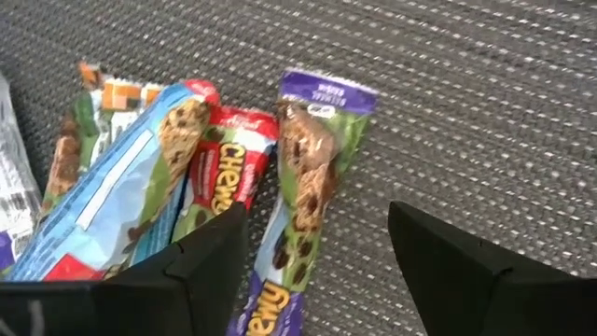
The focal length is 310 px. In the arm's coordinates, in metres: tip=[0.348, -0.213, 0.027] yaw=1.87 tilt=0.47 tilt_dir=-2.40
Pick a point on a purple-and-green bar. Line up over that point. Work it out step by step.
Purple-and-green bar: pixel (303, 200)
Spot straight below the gripper: (329, 215)
Offset right in the image ≈ -0.008 m
Offset up in the image ≈ 0.007 m
Image right, in the arm's axes = (cos(yaw), sin(yaw)) = (cos(1.87), sin(1.87)) = (-0.295, 0.956)
Image up, in the arm's axes = (-sin(yaw), cos(yaw)) = (-0.956, -0.295)
Move = offset right · image right + offset up · image up = -0.008 · (-0.295, 0.956) + 0.007 · (-0.956, -0.295) = (-0.004, -0.010) m
Goal = tip + move = (0.348, -0.213) + (-0.004, -0.010) = (0.344, -0.223) m
Length of the move = √((-0.004)² + (-0.010)²) = 0.011 m
Lined up before the move (within 0.02 m)? 0.011 < 0.02, so yes
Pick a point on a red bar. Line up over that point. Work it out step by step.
Red bar: pixel (225, 173)
Spot straight below the gripper: (329, 215)
Offset right in the image ≈ -0.044 m
Offset up in the image ≈ 0.017 m
Image right, in the arm's axes = (cos(yaw), sin(yaw)) = (cos(1.87), sin(1.87)) = (-0.295, 0.956)
Image up, in the arm's axes = (-sin(yaw), cos(yaw)) = (-0.956, -0.295)
Move = offset right · image right + offset up · image up = -0.044 · (-0.295, 0.956) + 0.017 · (-0.956, -0.295) = (-0.003, -0.047) m
Goal = tip + move = (0.348, -0.213) + (-0.003, -0.047) = (0.345, -0.260) m
Length of the move = √((-0.003)² + (-0.047)²) = 0.047 m
Lined up before the move (within 0.02 m)? 0.047 ≥ 0.02, so no
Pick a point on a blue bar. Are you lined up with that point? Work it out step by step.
Blue bar: pixel (122, 197)
Spot straight below the gripper: (329, 215)
Offset right in the image ≈ -0.075 m
Offset up in the image ≈ 0.007 m
Image right, in the arm's axes = (cos(yaw), sin(yaw)) = (cos(1.87), sin(1.87)) = (-0.295, 0.956)
Image up, in the arm's axes = (-sin(yaw), cos(yaw)) = (-0.956, -0.295)
Move = offset right · image right + offset up · image up = -0.075 · (-0.295, 0.956) + 0.007 · (-0.956, -0.295) = (0.015, -0.074) m
Goal = tip + move = (0.348, -0.213) + (0.015, -0.074) = (0.363, -0.287) m
Length of the move = √(0.015² + (-0.074)²) = 0.076 m
Lined up (within 0.02 m)? 0.076 ≥ 0.02, so no
